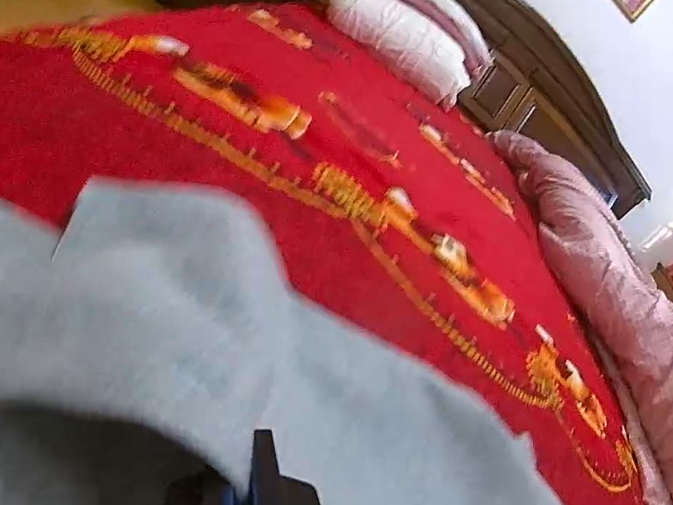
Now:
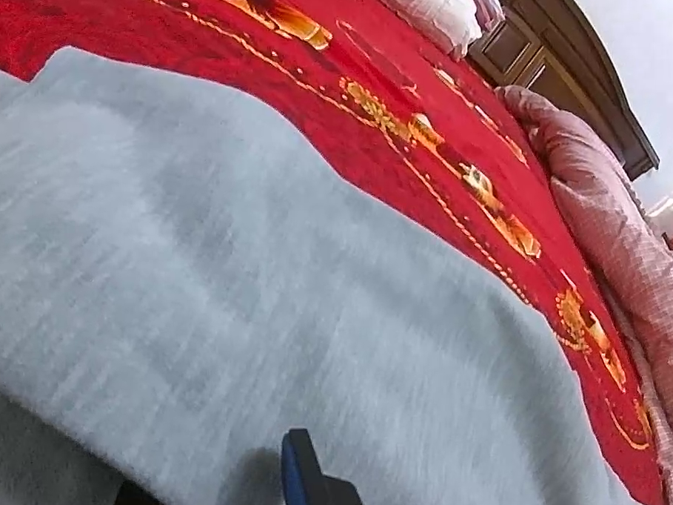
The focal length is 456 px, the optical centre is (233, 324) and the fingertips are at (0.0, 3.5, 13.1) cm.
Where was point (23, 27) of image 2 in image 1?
[26, 152]
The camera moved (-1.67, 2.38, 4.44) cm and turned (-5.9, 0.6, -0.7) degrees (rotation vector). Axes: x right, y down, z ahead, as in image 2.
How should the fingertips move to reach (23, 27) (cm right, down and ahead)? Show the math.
In image 1: (26, 152)
Lens distortion: too large to triangulate
Depth by eye ≈ 16.8 cm
Right of the camera ≈ -10.1 cm
Down from the camera ≈ -14.3 cm
From the fingertips = (right, down, depth) - fingertips = (-10.1, -14.3, 16.8) - (0.0, 3.5, 13.1) = (-10.1, -17.8, 3.7) cm
Between the fingers? no
